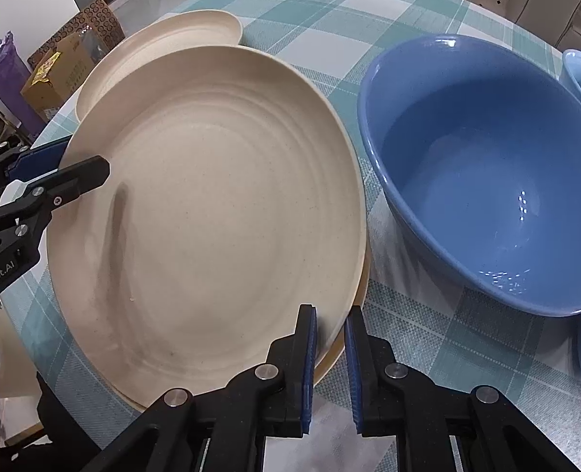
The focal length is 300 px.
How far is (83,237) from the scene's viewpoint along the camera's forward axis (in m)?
0.17

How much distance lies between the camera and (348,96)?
0.22 meters

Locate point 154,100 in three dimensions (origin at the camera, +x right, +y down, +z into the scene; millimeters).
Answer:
(-86, -83, 157)

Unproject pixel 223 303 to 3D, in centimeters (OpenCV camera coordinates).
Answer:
(-3.6, 3.5, 15.1)

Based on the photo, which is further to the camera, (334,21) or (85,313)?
(334,21)

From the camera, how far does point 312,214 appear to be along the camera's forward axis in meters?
0.14

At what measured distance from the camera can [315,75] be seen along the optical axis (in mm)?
237

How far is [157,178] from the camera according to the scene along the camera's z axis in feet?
0.53

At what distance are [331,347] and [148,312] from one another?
0.11 meters

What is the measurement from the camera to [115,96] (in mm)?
145

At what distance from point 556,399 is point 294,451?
18.6 cm

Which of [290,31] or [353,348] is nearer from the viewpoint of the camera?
[353,348]

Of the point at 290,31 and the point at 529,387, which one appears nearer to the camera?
the point at 529,387

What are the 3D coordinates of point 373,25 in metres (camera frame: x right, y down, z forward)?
(0.086, -0.241, 0.266)

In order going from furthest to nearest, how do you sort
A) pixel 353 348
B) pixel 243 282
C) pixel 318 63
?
pixel 318 63 → pixel 243 282 → pixel 353 348

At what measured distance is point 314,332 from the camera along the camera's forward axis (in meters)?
0.10

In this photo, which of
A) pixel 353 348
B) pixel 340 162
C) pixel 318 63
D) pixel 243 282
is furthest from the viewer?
pixel 318 63

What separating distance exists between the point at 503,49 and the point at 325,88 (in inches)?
5.82

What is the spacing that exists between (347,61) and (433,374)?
0.27 meters

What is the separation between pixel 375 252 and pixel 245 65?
132 millimetres

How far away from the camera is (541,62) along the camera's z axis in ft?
0.78

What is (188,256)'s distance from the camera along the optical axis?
158 mm

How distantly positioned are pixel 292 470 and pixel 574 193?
0.24 meters
